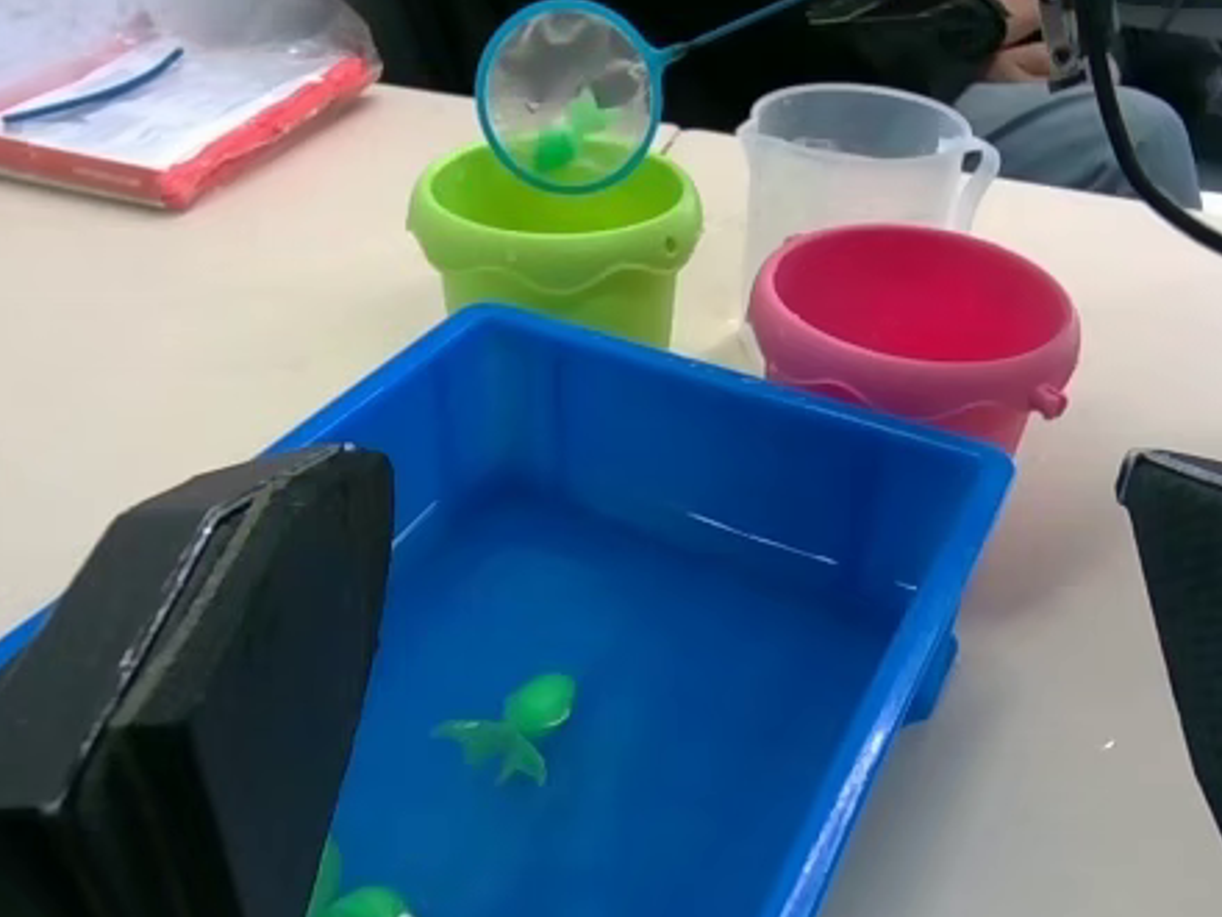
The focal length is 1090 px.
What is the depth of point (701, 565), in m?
0.373
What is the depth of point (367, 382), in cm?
34.0
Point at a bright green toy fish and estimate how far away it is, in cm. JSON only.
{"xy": [537, 709], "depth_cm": 31.0}
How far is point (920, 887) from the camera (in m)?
0.280
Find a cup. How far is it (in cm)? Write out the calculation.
Pixel: (592, 262)
Opposite edges: (409, 207), (688, 256)
Apparent size = sqrt((688 - 409)^2 + (256 - 207)^2) = 283 px
Actual size: about 11.1 cm
Distance = focal length * actual size / apparent size = 1090 * 11.1 / 283 = 42.8 cm
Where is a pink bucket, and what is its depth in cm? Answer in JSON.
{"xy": [931, 326], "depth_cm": 43.2}
